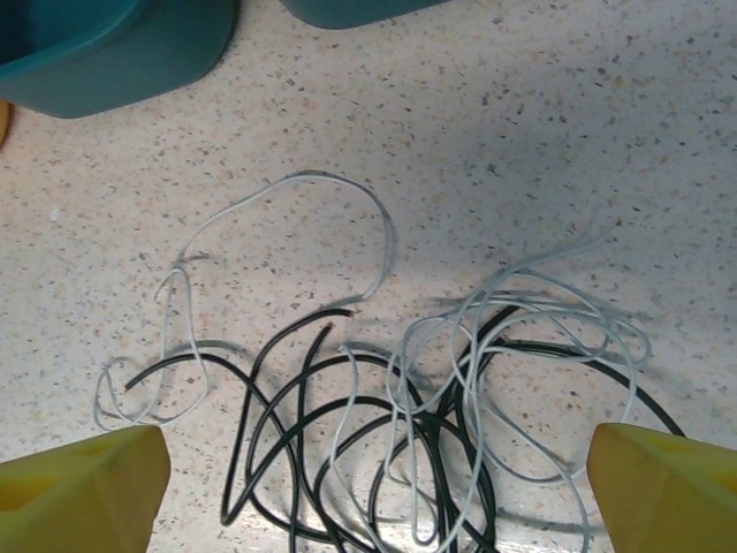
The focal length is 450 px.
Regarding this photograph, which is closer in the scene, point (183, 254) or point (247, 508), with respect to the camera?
point (247, 508)

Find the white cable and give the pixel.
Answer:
(354, 184)

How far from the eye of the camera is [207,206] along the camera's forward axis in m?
0.237

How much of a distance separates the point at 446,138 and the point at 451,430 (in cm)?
12.6

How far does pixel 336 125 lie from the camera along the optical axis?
21.9cm

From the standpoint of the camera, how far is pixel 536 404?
0.606ft

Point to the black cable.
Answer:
(288, 449)

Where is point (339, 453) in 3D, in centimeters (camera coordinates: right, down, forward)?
(-1.3, 7.3, 19.2)

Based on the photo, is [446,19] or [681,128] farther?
[446,19]

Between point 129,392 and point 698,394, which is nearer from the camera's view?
point 698,394

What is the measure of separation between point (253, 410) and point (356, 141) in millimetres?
140

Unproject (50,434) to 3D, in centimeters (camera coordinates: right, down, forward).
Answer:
(-18.5, 8.9, 25.7)

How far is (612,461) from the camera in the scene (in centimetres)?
8.6

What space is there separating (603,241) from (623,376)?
0.054 metres

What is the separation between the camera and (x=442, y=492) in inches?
7.00

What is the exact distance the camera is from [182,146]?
245 millimetres

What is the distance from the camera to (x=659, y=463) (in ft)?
0.237

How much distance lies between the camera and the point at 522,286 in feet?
0.622

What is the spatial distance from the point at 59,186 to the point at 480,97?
9.75 inches
